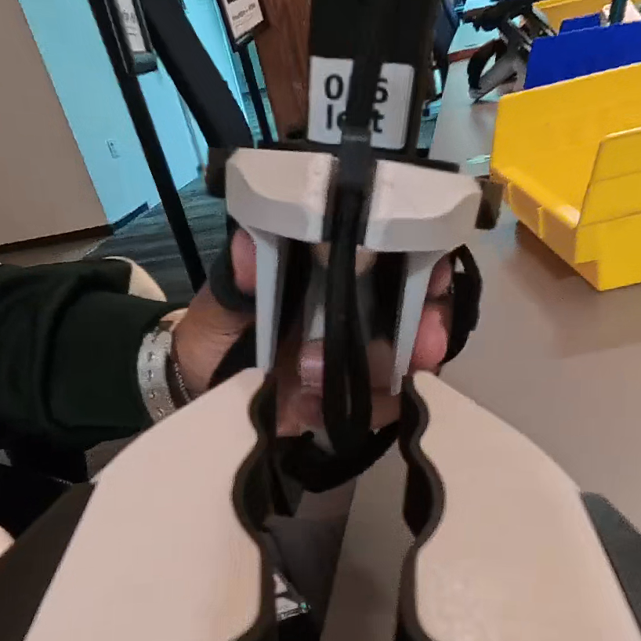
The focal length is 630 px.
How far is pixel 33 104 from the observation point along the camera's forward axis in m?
3.996

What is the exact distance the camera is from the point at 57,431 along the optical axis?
13.90 inches

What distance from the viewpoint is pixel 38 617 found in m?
0.070

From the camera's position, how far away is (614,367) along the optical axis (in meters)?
0.344

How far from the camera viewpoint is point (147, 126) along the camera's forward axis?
854mm
